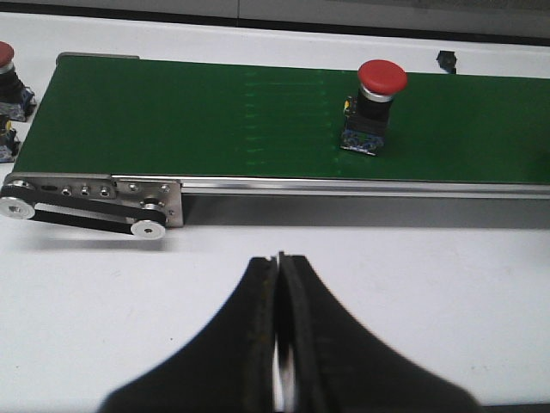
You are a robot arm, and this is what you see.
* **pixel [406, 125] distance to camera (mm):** 403
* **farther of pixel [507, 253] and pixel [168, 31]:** pixel [168, 31]
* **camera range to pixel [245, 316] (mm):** 85
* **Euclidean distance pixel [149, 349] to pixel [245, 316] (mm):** 271
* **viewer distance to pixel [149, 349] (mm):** 322
